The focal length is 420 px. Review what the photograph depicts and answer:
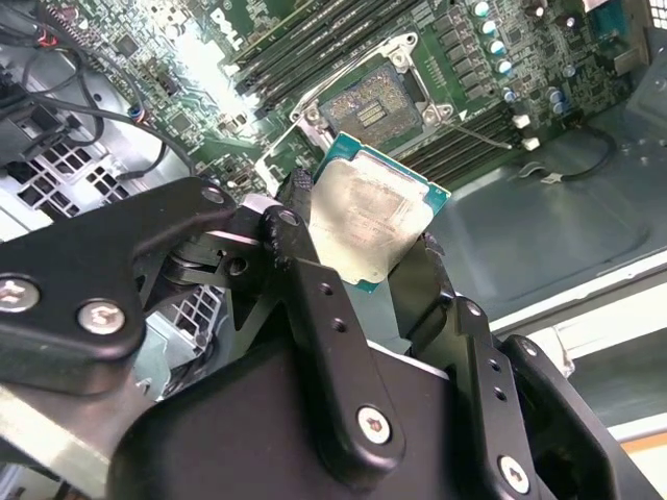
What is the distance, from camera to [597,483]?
81 mm

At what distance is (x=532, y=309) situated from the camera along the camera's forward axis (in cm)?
20.9

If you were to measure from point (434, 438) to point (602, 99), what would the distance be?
31.1 cm

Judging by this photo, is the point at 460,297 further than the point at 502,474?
Yes

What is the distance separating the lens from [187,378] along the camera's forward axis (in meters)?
0.343

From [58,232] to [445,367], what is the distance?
86mm

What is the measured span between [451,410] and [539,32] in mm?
276

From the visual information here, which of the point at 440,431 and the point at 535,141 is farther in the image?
the point at 535,141

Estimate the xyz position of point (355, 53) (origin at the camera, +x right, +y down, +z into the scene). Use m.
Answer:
(0.016, -0.130, 0.276)

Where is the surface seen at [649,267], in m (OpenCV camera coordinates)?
(0.150, 0.009, 0.192)

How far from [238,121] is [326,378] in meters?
0.275

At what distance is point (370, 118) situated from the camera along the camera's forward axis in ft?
0.983

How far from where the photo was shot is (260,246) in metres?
0.107

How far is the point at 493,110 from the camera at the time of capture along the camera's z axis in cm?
29.5

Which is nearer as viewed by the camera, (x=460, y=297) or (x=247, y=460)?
(x=247, y=460)

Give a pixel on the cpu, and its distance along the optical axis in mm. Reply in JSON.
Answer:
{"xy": [370, 221], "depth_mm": 144}

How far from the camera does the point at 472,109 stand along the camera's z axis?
297 millimetres

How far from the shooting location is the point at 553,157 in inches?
11.58
